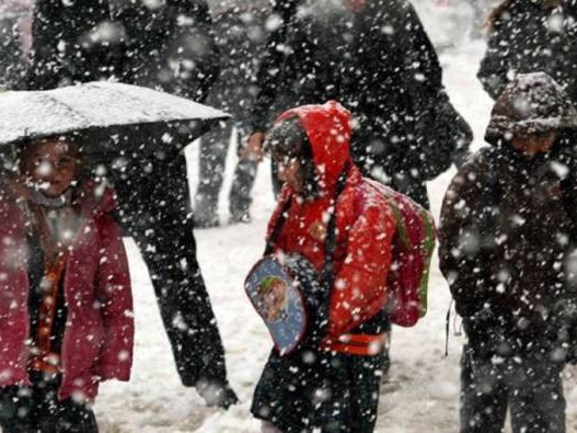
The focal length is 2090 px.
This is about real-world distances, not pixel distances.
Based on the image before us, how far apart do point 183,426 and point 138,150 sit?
1740 mm

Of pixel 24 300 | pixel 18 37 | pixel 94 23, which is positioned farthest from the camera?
pixel 18 37

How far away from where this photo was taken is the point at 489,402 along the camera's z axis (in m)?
8.98

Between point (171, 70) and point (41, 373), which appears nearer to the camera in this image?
point (41, 373)

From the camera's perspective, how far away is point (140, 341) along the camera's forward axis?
13.8m

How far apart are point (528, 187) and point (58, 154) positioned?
1919mm

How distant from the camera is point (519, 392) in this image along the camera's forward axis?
8.67 metres

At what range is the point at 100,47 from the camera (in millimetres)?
11318

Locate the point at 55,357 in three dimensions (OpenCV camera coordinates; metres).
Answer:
(-0.88, 0.53, 7.92)

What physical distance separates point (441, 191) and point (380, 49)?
11913 mm

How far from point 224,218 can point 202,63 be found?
28.3 ft

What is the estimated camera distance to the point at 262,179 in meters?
26.5

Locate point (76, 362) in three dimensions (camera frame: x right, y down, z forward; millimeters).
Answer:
(-780, 535, 7695)

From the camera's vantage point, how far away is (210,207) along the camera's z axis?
20035mm

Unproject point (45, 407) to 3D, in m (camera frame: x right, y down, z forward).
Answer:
(-0.94, 0.74, 8.10)

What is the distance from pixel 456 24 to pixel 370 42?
37358mm

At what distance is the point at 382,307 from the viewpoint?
8037 millimetres

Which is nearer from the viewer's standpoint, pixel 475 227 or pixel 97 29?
pixel 475 227

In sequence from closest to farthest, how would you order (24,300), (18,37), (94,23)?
(24,300) < (94,23) < (18,37)

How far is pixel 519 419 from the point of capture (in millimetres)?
8667

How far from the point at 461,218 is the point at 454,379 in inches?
141

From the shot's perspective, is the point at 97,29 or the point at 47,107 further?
the point at 97,29

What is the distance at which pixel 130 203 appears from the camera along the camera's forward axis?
34.3ft
